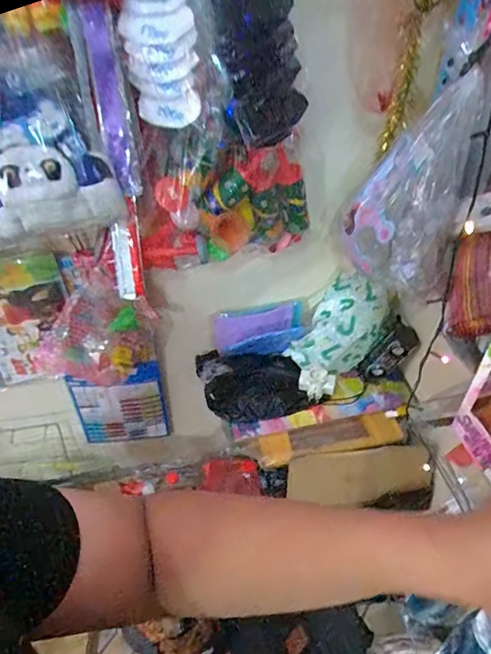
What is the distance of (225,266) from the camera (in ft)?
3.829

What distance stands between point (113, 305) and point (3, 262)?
9.67 inches

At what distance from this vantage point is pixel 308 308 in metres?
1.240

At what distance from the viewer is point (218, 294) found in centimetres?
127.4

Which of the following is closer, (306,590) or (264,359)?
(306,590)

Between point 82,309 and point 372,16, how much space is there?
826mm

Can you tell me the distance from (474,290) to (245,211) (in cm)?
43.4

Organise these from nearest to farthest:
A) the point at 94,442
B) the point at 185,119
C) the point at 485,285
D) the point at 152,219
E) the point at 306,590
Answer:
the point at 306,590, the point at 485,285, the point at 185,119, the point at 152,219, the point at 94,442

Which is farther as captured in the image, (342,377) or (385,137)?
(342,377)

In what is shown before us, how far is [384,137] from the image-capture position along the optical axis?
3.081 ft

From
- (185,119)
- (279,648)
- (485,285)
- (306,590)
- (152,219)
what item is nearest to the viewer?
(306,590)

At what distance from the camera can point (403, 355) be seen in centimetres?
115.3

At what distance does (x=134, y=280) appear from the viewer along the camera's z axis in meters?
0.894

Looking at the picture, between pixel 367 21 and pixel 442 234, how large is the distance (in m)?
0.399

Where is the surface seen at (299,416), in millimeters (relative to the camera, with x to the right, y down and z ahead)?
(135, 227, 1181)

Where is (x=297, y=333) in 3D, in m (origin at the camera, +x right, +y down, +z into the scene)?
(0.137, 0.017, 1.242)

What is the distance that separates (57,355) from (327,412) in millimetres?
677

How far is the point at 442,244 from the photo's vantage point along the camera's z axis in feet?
2.501

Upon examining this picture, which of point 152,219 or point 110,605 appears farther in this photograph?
point 152,219

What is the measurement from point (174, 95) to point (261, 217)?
0.271 metres

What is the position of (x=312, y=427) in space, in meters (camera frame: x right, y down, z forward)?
(0.166, 0.250, 1.161)

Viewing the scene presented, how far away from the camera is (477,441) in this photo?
0.597 meters

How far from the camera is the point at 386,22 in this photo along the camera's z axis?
2.755 ft
